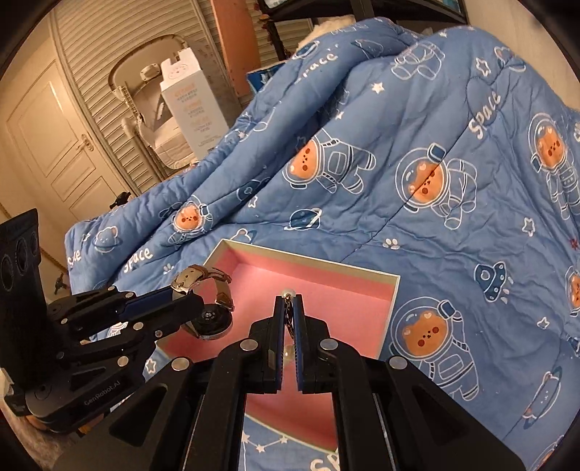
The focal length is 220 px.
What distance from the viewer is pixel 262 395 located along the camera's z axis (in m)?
0.175

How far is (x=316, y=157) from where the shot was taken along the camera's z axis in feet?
0.787

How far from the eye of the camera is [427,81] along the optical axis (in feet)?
0.483

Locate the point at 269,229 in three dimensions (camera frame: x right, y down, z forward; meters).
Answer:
(-0.029, -0.021, 0.311)

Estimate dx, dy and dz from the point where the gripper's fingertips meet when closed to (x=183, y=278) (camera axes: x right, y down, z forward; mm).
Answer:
(-76, -13, 13)

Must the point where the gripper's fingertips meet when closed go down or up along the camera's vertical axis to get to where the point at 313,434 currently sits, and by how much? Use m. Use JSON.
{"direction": "down", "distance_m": 0.126}

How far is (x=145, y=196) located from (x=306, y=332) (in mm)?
358

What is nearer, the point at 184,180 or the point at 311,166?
the point at 311,166

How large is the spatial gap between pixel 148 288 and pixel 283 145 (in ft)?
0.950

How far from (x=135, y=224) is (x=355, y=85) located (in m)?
0.390

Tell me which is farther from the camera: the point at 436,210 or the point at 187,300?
the point at 436,210

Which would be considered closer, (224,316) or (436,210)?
(224,316)

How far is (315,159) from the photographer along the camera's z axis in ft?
0.791

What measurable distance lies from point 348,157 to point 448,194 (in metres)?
0.121

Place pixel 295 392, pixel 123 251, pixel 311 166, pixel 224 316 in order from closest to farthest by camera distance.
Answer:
pixel 224 316
pixel 295 392
pixel 311 166
pixel 123 251

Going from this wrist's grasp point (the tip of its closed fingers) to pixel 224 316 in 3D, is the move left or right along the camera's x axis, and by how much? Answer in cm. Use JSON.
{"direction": "left", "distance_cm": 4.9}

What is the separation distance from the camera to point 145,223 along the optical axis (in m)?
0.305

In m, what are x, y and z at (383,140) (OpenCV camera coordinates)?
(0.099, -0.110, 0.201)

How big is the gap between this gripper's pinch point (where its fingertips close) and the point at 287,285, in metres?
0.119

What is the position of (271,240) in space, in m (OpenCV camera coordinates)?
(-0.025, -0.006, 0.296)

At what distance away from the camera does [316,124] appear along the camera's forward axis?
289 mm

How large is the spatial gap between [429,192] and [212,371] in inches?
9.91

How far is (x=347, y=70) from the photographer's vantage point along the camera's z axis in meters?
0.232

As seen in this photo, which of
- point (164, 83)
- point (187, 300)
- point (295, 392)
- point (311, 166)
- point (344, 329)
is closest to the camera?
point (187, 300)

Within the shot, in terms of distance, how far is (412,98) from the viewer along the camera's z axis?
0.534 ft

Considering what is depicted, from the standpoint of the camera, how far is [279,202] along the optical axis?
29.6 centimetres

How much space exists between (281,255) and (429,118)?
0.703 feet
